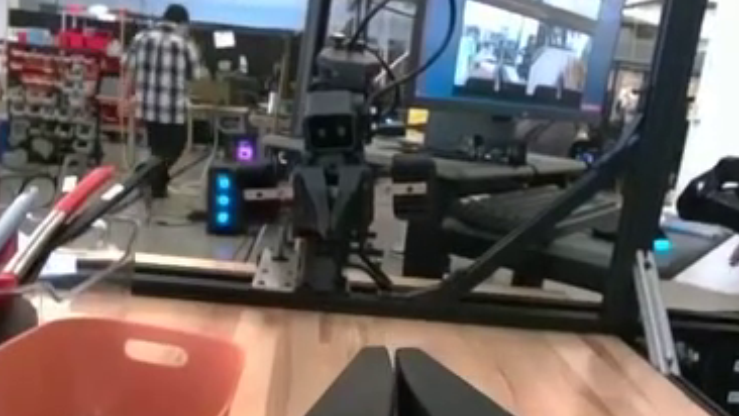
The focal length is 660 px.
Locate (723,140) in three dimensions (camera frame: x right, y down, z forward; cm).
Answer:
(179.7, -33.7, 344.4)

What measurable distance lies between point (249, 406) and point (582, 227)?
0.600 meters

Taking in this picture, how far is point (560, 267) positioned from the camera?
96.1cm

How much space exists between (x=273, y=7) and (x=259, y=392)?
172.77 inches

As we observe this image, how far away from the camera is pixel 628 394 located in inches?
25.93

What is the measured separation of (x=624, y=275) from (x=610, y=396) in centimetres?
18.8

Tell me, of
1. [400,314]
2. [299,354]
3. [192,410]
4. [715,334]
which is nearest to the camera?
[192,410]

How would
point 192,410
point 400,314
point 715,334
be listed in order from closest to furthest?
point 192,410
point 400,314
point 715,334

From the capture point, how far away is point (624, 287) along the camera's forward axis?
792 millimetres

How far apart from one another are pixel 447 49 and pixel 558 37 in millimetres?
318

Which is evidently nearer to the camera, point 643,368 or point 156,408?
point 156,408

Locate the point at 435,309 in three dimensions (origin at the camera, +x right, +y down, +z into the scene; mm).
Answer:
(77, 122, 777)

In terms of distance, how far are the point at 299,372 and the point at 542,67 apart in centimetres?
84.2

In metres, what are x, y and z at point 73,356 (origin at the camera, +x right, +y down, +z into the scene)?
(-0.216, 0.108, 0.458)

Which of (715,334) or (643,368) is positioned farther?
(715,334)

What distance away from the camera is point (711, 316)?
2.976ft

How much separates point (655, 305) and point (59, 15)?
4532mm

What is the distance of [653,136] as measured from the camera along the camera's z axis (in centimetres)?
73.1

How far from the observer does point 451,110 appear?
1.081m

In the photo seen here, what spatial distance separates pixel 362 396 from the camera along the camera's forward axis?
83mm

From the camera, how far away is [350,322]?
2.433 ft

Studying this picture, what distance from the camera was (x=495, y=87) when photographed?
115.5 cm

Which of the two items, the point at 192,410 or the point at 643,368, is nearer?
the point at 192,410
